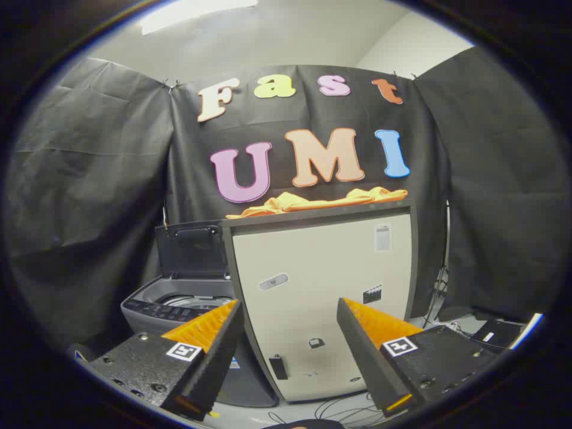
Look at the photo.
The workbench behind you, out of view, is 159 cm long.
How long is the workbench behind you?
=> 159 cm
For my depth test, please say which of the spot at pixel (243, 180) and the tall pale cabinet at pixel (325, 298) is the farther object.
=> the spot at pixel (243, 180)
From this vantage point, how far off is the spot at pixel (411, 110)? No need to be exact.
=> about 35 inches
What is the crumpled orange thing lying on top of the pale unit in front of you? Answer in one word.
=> Cloth
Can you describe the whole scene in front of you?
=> Two dark gripper fingers with orange parts reach toward a pale, cabinet-like unit with a grey frame, with an orange cloth lying on top. A dark top-loading machine with its lid open stands to the left, and cables lie on the floor. Black sheeting hangs behind, with colourful letters reading 'Fast UMI' on it.
